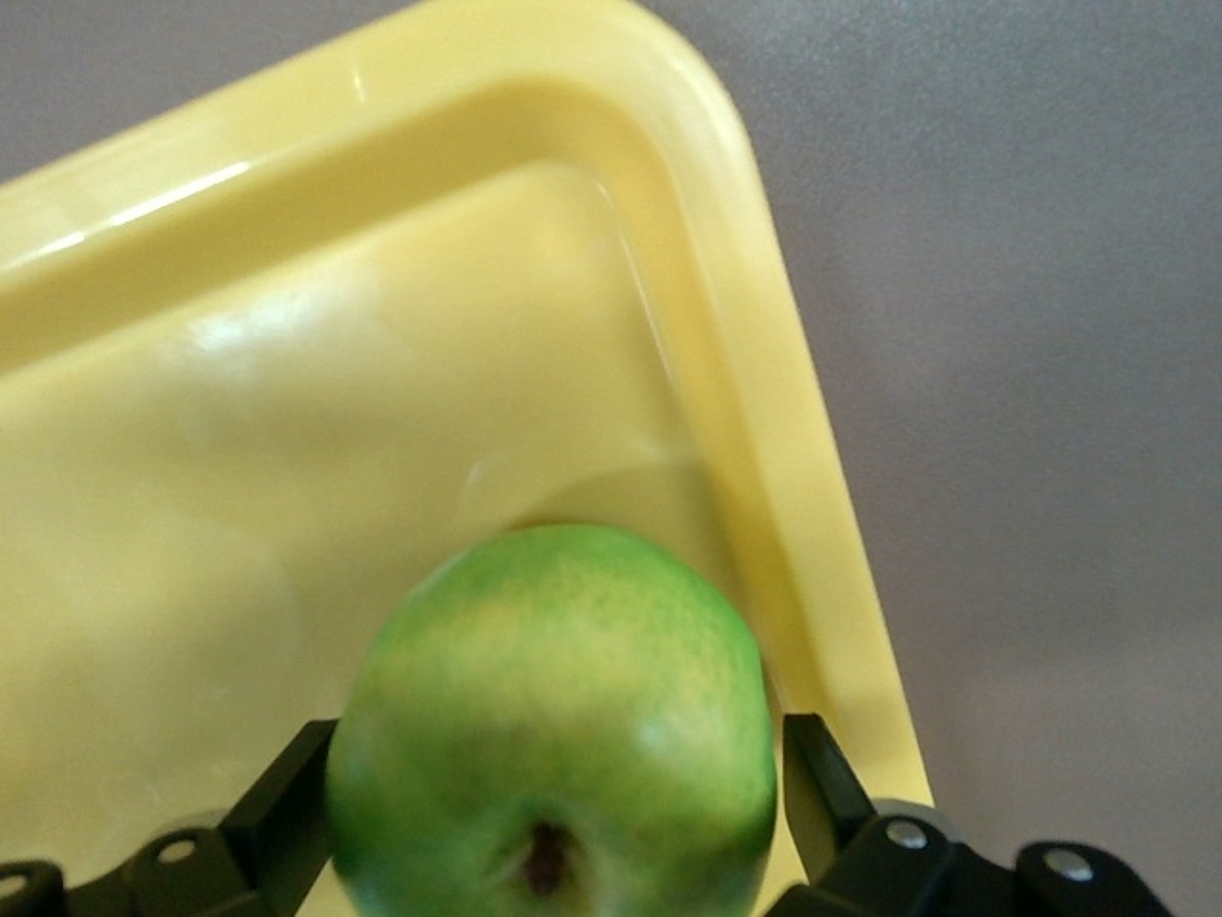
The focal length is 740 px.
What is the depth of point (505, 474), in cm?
15.9
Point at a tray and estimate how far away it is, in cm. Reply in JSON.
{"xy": [434, 287], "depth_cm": 14.6}
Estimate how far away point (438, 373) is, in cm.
15.2
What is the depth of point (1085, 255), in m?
0.148
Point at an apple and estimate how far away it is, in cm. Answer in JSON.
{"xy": [554, 740], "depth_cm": 10.5}
